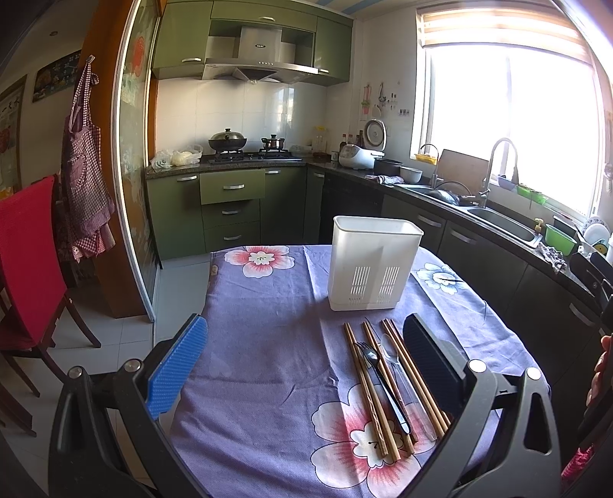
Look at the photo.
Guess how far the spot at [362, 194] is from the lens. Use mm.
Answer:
1330 millimeters
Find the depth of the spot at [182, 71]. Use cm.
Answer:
132 centimeters
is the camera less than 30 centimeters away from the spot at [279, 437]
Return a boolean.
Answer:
true
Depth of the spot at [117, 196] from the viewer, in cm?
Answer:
84 centimeters
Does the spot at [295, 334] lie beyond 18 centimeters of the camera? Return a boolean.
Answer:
true
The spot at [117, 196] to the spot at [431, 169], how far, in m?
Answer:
1.91 meters
